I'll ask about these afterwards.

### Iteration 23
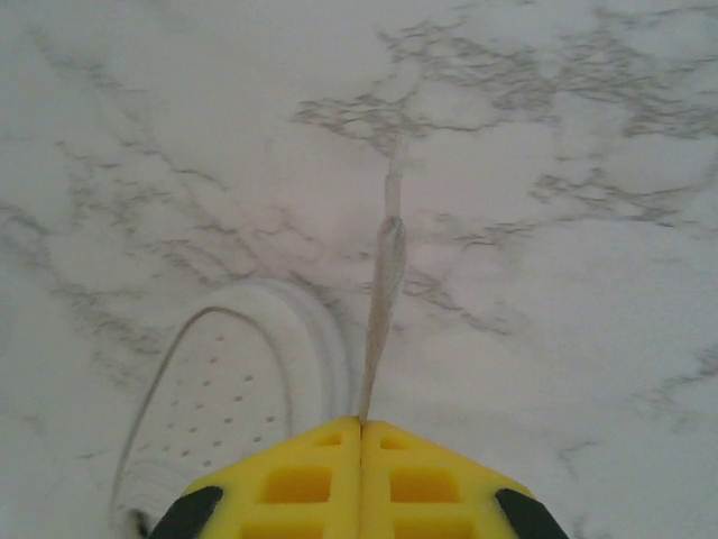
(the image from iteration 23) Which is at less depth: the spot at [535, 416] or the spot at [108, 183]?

the spot at [535, 416]

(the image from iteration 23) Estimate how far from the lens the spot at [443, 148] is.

approx. 195 millimetres


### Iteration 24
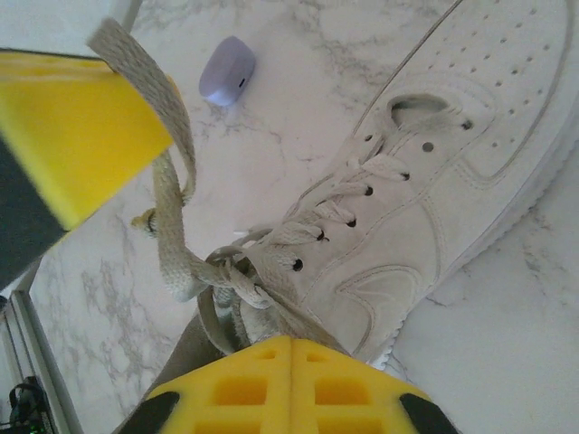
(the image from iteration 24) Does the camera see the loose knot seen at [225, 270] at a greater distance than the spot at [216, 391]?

yes

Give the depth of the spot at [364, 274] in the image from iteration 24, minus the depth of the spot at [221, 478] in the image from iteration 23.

58 millimetres

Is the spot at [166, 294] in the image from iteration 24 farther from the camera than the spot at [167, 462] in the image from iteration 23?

yes

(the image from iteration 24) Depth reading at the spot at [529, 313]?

approx. 156 millimetres

